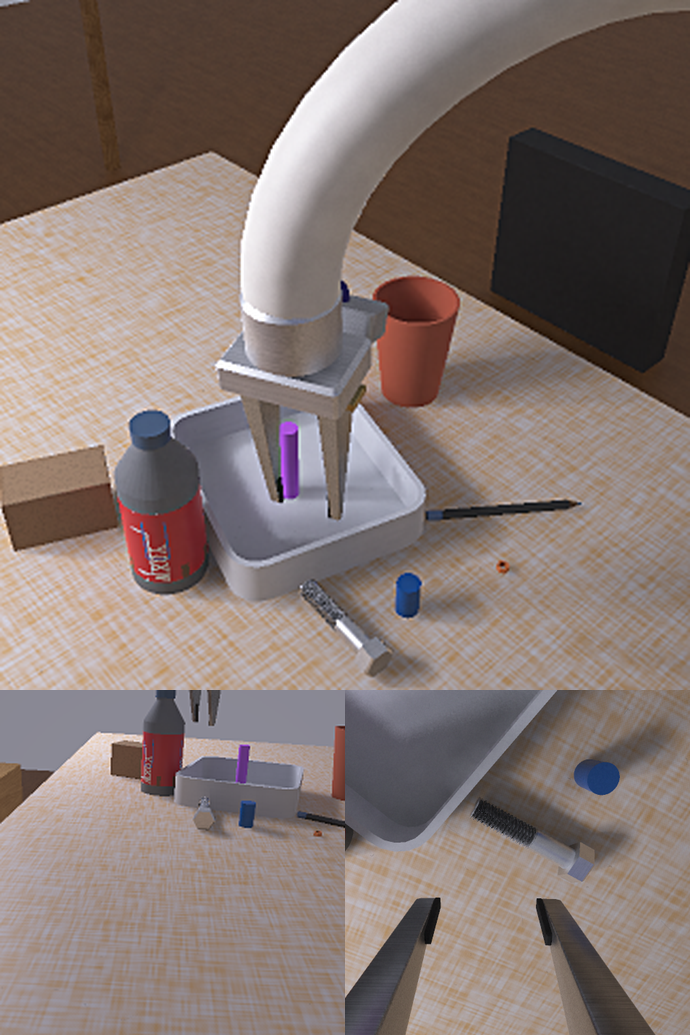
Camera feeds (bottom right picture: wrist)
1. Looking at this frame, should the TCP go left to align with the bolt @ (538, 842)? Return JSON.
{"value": false}
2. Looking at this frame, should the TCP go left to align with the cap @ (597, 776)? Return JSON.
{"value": false}
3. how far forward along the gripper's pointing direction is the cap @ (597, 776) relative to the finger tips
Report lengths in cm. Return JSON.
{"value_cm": 9.2}
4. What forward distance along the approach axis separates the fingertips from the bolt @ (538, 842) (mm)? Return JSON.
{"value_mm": 101}
